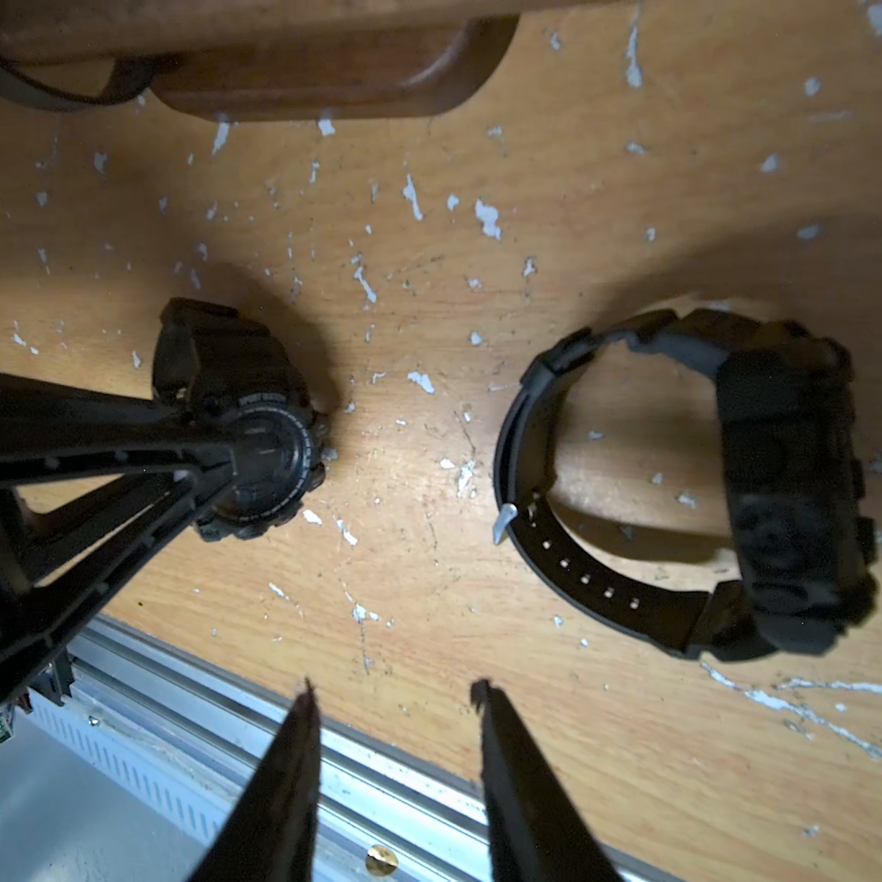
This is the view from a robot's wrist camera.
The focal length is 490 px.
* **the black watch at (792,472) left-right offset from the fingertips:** right: 0.064 m
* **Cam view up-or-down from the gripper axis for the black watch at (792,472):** up
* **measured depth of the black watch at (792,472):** 0.079 m
